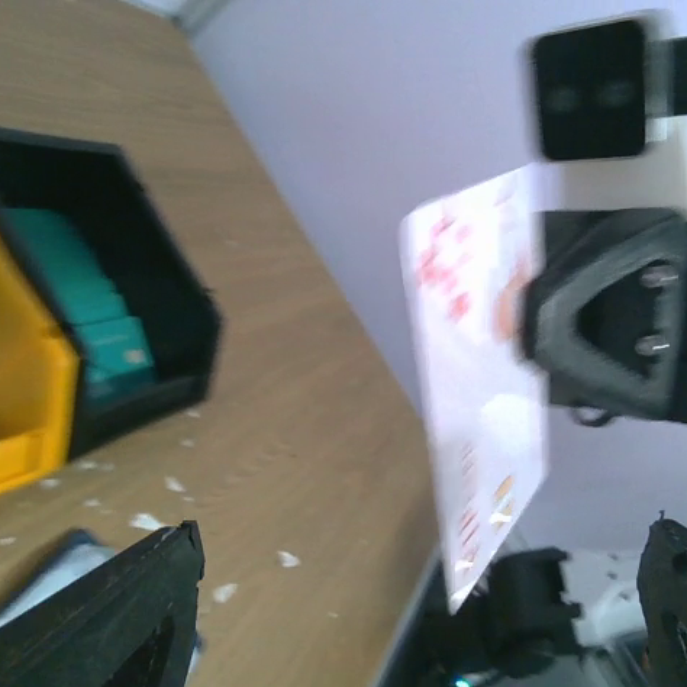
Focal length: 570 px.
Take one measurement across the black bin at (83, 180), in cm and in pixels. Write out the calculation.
Physical size ≈ 18.1 cm
Opposite edges: (47, 135), (157, 417)
Size in pixels = √((157 - 47)² + (417 - 135)²) = 303 px
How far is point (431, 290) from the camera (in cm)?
9.9
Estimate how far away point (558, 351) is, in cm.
13.6
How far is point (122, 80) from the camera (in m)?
0.557
